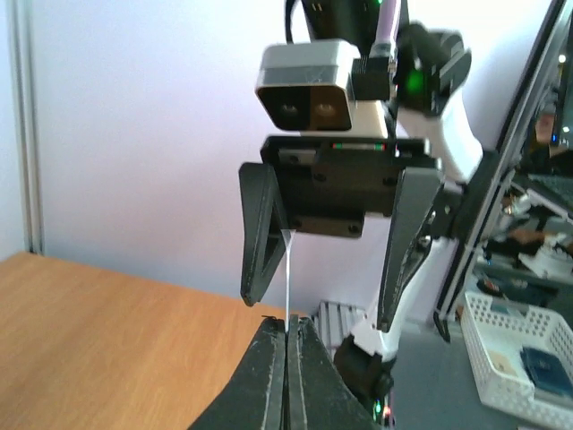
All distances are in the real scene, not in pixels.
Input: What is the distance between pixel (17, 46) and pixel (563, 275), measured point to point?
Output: ~1679 mm
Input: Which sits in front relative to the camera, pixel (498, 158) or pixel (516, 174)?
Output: pixel (498, 158)
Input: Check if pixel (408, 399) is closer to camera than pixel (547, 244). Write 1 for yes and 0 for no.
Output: 1
